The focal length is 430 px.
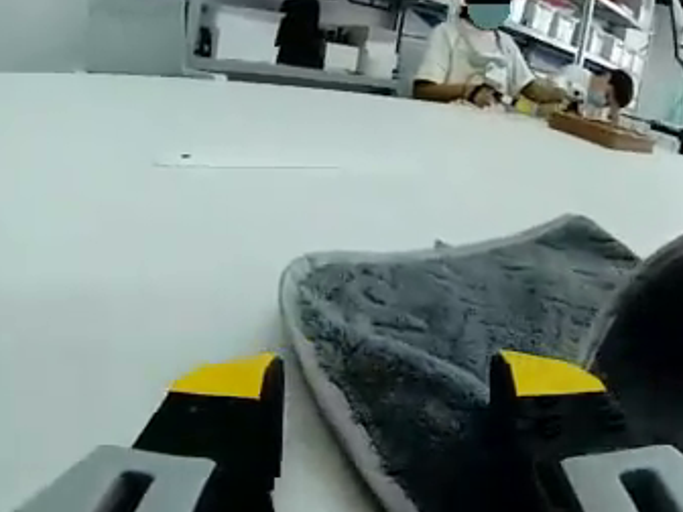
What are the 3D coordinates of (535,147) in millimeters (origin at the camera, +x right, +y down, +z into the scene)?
(386, -206, 774)

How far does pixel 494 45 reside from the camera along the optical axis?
1500 millimetres

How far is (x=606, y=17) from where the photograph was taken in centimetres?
327.1

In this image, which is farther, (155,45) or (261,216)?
(155,45)

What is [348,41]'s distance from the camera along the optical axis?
2.571 m

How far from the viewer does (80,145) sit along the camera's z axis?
0.359 meters

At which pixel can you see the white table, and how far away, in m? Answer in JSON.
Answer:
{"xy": [27, 210], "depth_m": 0.232}

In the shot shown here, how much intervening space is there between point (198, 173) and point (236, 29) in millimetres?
1978

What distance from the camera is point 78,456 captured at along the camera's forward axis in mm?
110

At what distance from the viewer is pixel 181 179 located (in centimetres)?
33.2

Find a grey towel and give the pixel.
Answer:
[454, 332]

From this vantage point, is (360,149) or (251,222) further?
(360,149)

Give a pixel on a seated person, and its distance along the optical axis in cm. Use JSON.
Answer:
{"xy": [482, 35], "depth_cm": 149.8}

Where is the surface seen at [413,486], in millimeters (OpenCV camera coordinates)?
(19, 67, 110)

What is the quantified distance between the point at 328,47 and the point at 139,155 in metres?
2.272

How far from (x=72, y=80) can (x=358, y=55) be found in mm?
2084

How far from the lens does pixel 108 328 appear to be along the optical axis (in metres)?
0.167

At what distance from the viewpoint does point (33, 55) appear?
1.759 meters

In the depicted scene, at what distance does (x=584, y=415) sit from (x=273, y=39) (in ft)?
7.944

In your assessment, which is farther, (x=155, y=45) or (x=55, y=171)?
(x=155, y=45)
